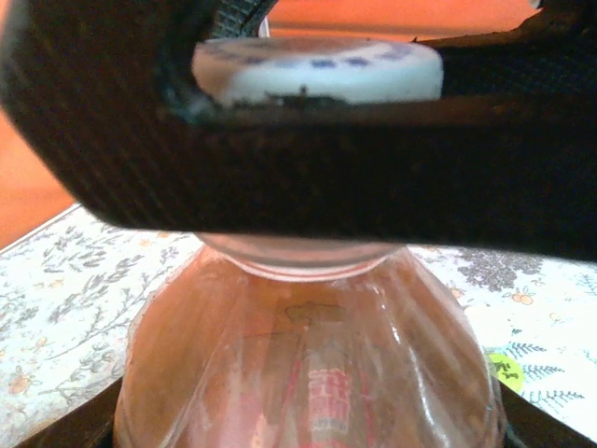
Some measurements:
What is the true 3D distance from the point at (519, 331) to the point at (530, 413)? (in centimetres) 28.9 centimetres.
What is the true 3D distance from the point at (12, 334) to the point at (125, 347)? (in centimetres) 12.2 centimetres.
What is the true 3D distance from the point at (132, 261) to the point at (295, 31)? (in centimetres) 52.3 centimetres.
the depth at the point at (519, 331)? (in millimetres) 297 millimetres.
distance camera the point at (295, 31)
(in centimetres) 68.5 centimetres.
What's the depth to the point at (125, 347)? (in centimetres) 32.2 centimetres.
